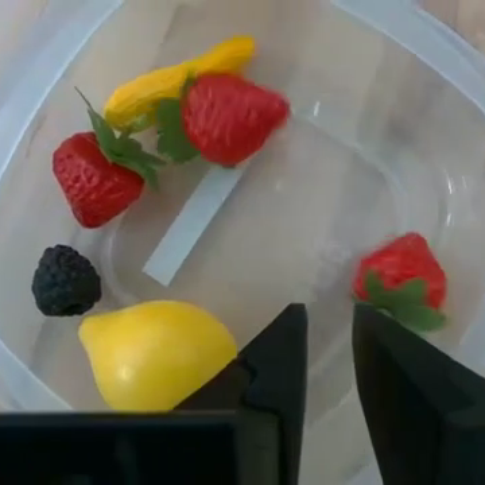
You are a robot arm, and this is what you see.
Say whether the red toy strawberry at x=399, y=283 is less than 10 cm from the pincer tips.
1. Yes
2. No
1
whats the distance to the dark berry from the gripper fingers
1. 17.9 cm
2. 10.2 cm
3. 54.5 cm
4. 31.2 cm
2
